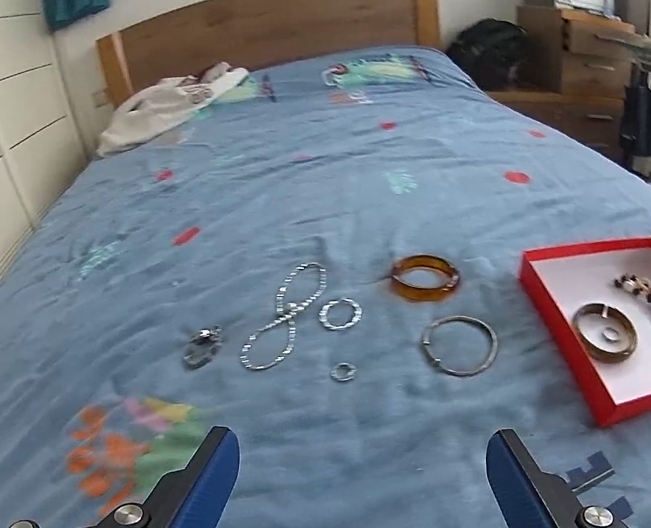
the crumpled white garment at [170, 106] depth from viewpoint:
134.9 cm
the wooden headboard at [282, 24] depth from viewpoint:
158.5 cm
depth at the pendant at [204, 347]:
40.8 cm
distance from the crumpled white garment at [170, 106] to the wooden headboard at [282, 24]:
65.3 cm
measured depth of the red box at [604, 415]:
25.1 cm
